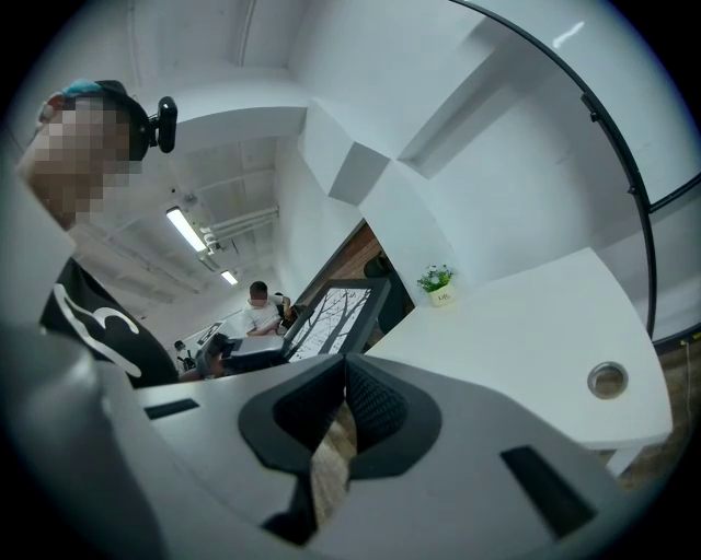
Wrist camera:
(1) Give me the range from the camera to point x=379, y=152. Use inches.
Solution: 26.0 in
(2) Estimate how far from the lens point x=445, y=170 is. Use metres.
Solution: 0.653 m
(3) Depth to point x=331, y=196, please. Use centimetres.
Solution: 95.2 cm
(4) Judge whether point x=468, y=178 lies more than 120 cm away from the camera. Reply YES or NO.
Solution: NO
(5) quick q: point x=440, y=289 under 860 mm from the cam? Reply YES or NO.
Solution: YES
